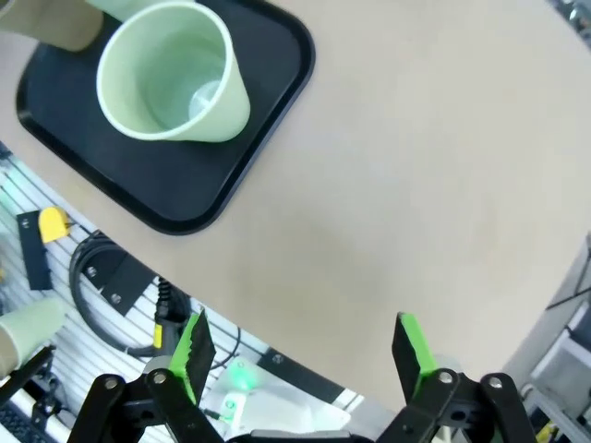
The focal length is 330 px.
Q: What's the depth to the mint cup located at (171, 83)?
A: approximately 25 centimetres
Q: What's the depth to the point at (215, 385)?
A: approximately 52 centimetres
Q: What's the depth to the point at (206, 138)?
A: approximately 25 centimetres
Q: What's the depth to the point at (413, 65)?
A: approximately 31 centimetres
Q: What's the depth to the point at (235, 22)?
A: approximately 30 centimetres
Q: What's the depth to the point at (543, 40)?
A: approximately 30 centimetres
